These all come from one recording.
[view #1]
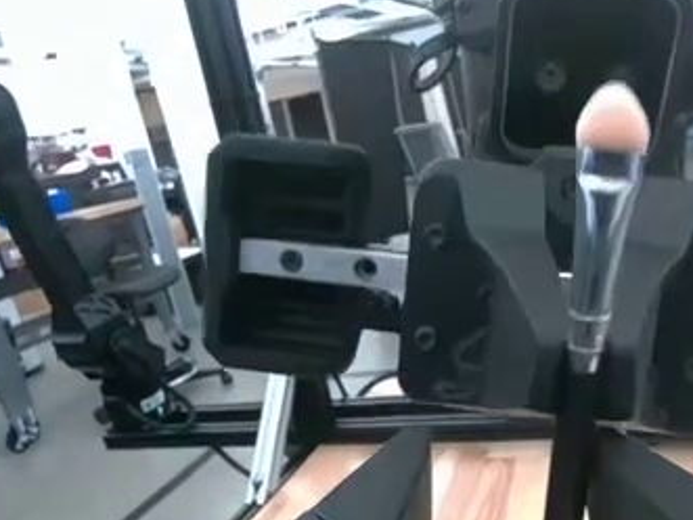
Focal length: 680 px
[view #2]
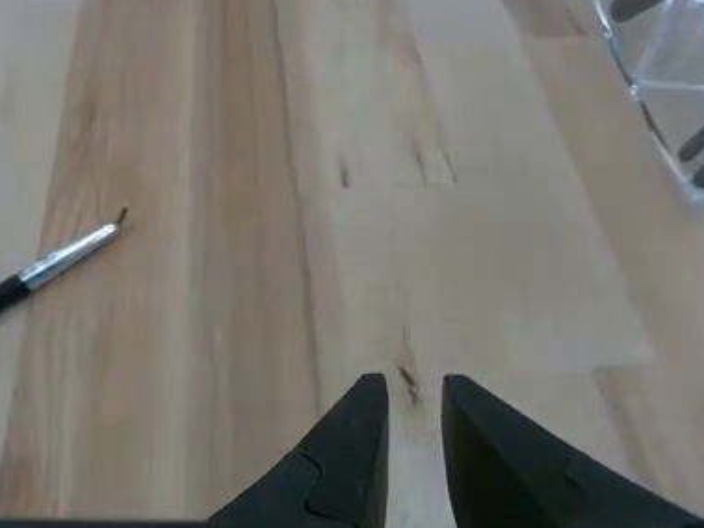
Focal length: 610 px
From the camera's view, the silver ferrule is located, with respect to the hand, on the left.
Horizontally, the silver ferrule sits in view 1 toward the right.
